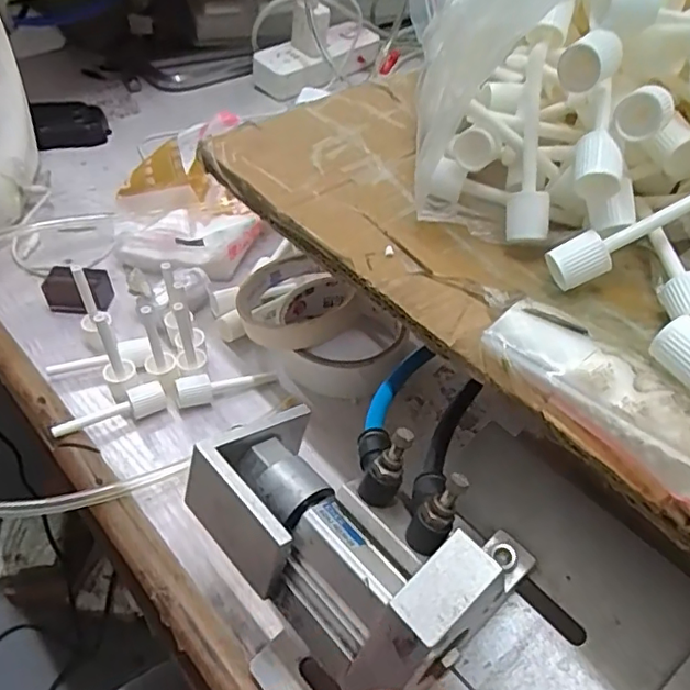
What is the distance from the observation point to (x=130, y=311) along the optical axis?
45.2 centimetres

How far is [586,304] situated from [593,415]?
0.220 feet

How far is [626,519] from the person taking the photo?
0.26 m

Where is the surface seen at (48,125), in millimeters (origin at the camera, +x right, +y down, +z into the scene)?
(-276, -204, 601)

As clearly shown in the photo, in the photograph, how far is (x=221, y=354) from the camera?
0.42 m

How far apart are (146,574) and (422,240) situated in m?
0.21

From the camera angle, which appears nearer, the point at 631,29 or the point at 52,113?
the point at 631,29

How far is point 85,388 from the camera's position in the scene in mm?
406

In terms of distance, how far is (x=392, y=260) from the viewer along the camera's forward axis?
10.94 inches

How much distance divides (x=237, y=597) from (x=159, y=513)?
0.07m

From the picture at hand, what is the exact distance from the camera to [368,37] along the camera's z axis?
0.73 metres

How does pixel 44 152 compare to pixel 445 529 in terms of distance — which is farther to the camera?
pixel 44 152

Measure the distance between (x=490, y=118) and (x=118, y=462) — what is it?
0.27 metres

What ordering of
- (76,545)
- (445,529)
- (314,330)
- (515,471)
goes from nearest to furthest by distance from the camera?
1. (445,529)
2. (515,471)
3. (314,330)
4. (76,545)

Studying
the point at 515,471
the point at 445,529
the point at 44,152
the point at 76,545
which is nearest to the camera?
the point at 445,529

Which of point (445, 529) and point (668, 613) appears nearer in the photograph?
point (445, 529)

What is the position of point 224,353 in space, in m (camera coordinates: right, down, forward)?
(-0.082, 0.006, 0.429)

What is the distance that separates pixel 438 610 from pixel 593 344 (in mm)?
107

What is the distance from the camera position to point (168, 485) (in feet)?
1.16

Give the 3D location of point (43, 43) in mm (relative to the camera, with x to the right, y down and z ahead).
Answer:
(-336, -336, 724)

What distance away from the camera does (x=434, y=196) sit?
28.6cm

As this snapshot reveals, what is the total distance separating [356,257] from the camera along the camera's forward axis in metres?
0.28

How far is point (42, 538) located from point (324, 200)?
2.968ft
